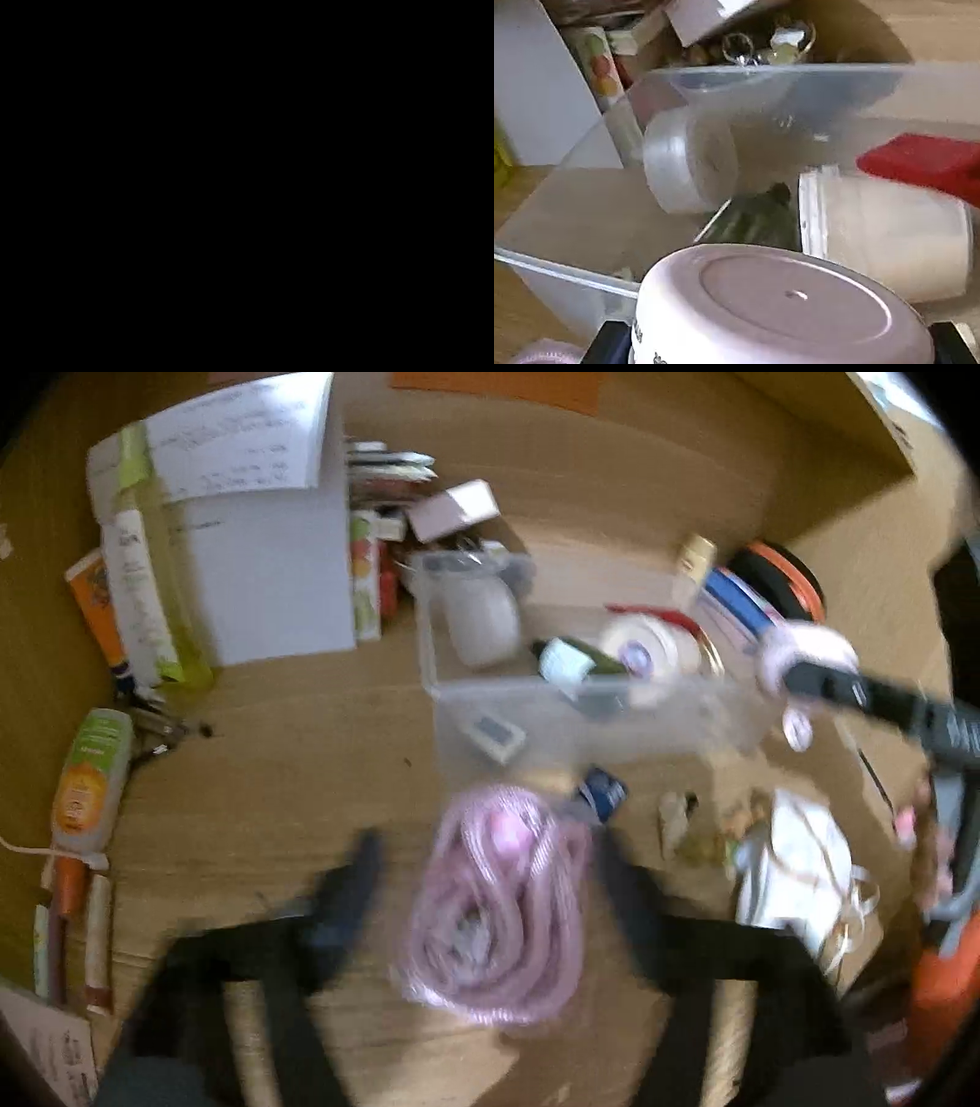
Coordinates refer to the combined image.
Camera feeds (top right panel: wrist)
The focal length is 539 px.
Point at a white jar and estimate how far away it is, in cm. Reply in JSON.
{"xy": [888, 237], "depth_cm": 20.4}
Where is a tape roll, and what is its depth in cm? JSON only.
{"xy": [689, 158], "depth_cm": 28.5}
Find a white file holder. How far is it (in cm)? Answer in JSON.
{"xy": [533, 75], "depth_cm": 36.7}
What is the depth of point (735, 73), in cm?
30.7
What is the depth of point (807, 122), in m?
0.316
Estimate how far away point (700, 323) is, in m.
0.088
